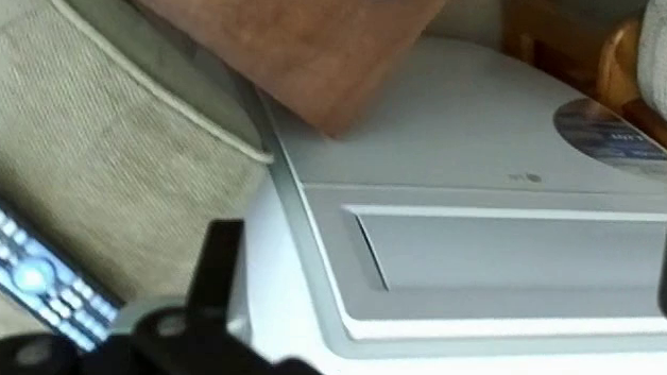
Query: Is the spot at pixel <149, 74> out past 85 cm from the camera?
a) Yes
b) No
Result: b
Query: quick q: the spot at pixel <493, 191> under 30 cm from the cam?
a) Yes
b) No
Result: b
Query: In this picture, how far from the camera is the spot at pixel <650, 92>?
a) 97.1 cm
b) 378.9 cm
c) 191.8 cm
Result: a
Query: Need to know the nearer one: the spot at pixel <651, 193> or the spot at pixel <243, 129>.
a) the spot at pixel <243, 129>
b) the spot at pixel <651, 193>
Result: a
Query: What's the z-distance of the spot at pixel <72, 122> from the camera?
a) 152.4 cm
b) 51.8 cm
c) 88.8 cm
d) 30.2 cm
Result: b
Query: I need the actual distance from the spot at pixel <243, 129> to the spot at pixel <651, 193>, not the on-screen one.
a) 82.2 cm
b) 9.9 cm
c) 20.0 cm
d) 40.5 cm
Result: d
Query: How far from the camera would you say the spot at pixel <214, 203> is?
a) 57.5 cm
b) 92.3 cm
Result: a
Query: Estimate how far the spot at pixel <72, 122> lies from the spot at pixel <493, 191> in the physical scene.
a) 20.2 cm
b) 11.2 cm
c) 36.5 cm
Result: c
